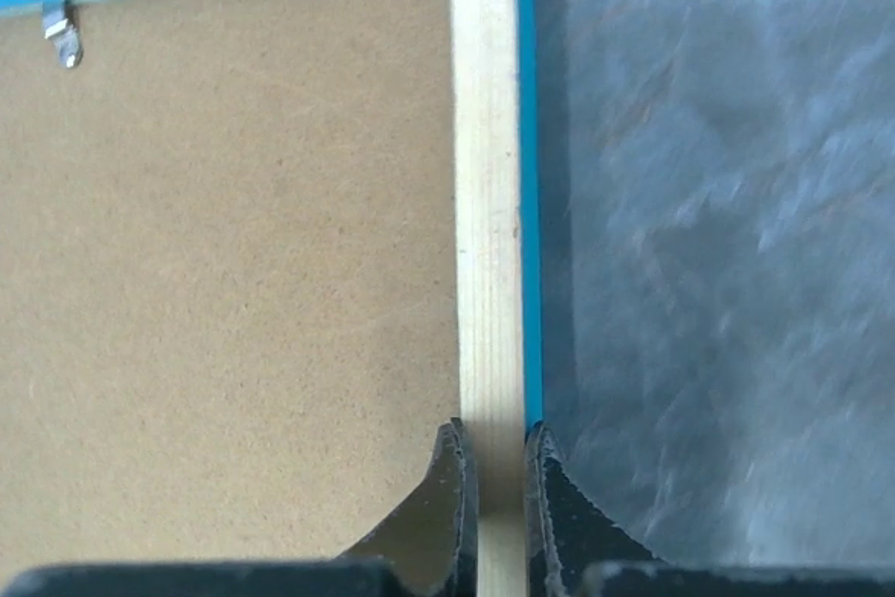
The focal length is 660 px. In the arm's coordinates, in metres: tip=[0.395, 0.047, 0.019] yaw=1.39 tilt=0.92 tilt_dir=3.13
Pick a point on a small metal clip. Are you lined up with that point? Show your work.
Small metal clip: at (58, 38)
Spot straight below the gripper: (516, 437)
Gap right in the picture ≈ -0.127 m
Gap up in the picture ≈ 0.108 m
Picture right, in the arm's axes = (cos(yaw), sin(yaw)) = (cos(1.39), sin(1.39)) = (0.180, 0.984)
Picture up, in the arm's axes = (-sin(yaw), cos(yaw)) = (-0.984, 0.180)
Move = gap right × picture right + gap up × picture up = -0.127 × (0.180, 0.984) + 0.108 × (-0.984, 0.180) = (-0.129, -0.106) m
New position = tip + move = (0.395, 0.047) + (-0.129, -0.106) = (0.266, -0.059) m
Distance to move = √((-0.129)² + (-0.106)²) = 0.167 m
Lined up (within 0.02 m)? 0.167 ≥ 0.02, so no
